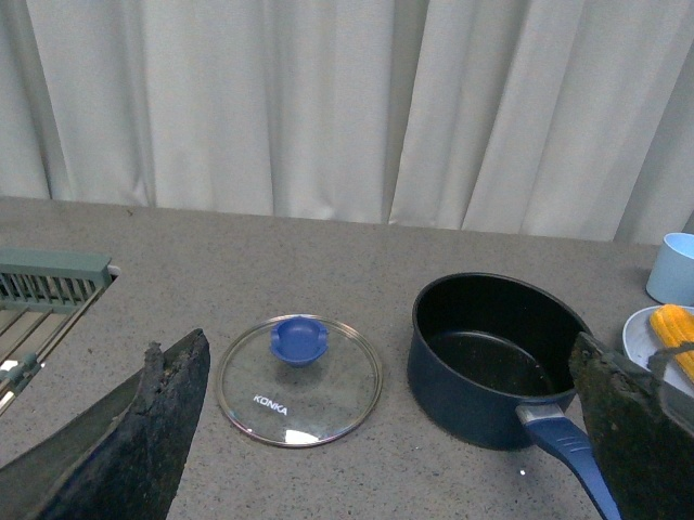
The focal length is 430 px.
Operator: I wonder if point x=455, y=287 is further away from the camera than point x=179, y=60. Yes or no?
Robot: No.
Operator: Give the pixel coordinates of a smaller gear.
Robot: Smaller gear not visible.
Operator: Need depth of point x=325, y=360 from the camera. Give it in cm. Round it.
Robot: 47 centimetres.
